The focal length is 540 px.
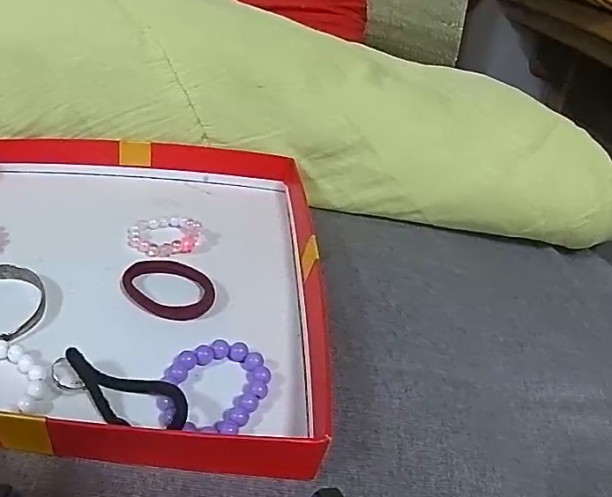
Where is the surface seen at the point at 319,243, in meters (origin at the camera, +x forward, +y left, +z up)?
(0.396, -0.010, 0.004)

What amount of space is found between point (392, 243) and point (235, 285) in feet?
0.49

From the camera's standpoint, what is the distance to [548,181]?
17.46 inches

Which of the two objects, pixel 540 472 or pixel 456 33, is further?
pixel 456 33

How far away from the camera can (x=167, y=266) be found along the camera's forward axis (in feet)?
1.03

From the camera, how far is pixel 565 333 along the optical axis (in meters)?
0.38

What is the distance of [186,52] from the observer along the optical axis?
0.40 meters

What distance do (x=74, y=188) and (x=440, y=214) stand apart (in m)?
0.29

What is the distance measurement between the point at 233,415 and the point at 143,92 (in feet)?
0.89

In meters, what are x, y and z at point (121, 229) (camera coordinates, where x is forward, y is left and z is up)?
(0.350, 0.123, 0.014)

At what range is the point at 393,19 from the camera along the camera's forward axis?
94.0 centimetres

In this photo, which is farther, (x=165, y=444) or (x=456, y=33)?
(x=456, y=33)

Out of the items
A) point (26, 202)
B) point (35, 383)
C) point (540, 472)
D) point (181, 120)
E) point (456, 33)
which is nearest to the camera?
point (35, 383)

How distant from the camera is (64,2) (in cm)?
38.2

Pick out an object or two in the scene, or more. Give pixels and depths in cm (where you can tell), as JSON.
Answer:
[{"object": "purple bead bracelet", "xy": [221, 387]}, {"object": "small pink bracelet", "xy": [166, 233]}, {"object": "shallow red box", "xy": [150, 439], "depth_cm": 20.0}, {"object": "black hair tie", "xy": [123, 394]}, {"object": "lime green quilt", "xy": [195, 81], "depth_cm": 40.3}, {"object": "maroon band", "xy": [171, 289]}]

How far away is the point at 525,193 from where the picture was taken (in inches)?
17.41

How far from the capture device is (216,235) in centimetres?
36.3

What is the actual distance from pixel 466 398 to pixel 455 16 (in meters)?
0.85
